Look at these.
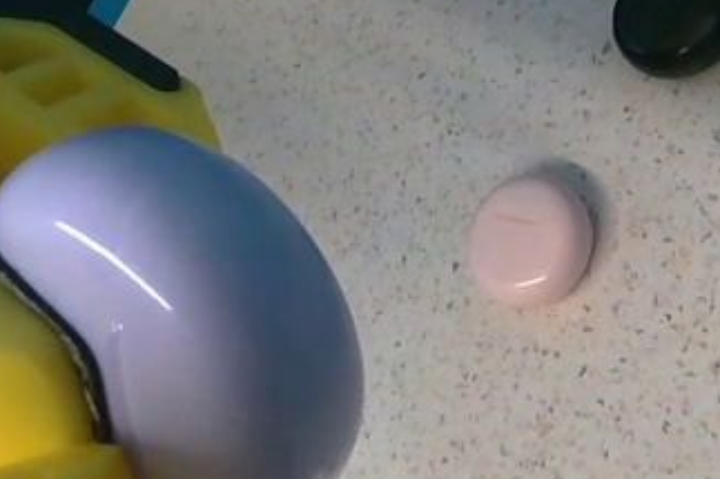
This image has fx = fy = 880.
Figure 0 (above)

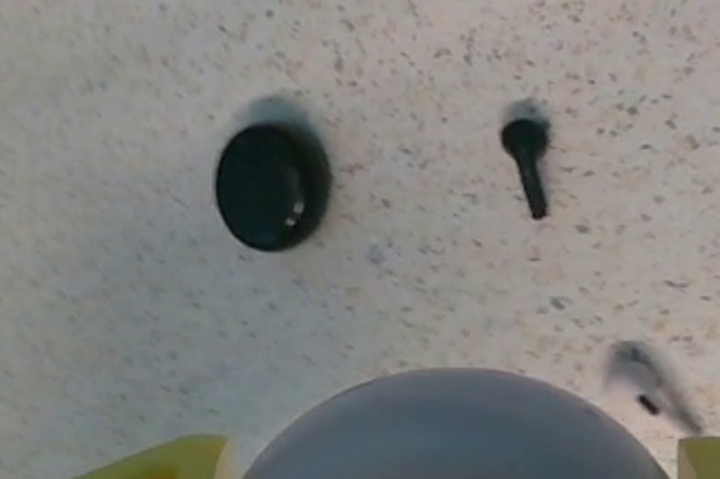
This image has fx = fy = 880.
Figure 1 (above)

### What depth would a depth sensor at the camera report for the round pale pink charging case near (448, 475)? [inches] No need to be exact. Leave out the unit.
3

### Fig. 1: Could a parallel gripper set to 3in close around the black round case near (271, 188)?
yes

